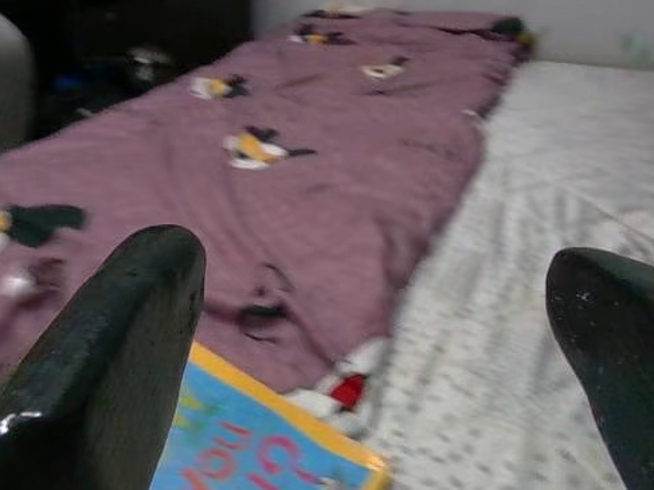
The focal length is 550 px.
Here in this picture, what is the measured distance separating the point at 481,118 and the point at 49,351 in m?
0.875

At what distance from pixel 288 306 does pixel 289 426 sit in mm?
103

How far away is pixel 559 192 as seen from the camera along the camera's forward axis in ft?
2.209

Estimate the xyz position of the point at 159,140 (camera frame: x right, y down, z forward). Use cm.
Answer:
(-24.2, -15.1, 78.7)

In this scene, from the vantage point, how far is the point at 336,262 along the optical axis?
48.2 centimetres

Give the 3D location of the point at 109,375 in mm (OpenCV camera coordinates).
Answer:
(-25, 15, 63)

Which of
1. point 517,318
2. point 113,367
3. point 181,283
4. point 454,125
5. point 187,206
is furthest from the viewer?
point 454,125

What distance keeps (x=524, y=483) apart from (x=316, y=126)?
607 mm

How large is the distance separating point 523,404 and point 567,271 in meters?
0.323

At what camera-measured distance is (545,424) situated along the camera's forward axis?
370mm

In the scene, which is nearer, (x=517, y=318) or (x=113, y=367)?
(x=113, y=367)

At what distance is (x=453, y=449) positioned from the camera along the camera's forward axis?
35.7 cm

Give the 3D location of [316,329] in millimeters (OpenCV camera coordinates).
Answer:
(-8, 63, 413)

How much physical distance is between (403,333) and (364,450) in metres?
0.132

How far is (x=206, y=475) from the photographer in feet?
1.046

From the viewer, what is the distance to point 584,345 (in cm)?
8.8

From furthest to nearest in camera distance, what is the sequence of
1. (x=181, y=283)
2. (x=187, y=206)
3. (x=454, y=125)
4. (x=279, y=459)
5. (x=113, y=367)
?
(x=454, y=125), (x=187, y=206), (x=279, y=459), (x=181, y=283), (x=113, y=367)

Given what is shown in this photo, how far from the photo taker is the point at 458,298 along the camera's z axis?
491mm

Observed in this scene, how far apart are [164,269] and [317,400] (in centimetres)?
30.9

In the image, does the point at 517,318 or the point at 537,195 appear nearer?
the point at 517,318

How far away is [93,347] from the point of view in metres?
0.063

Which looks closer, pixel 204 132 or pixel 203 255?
pixel 203 255

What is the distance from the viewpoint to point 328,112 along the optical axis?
2.878 ft
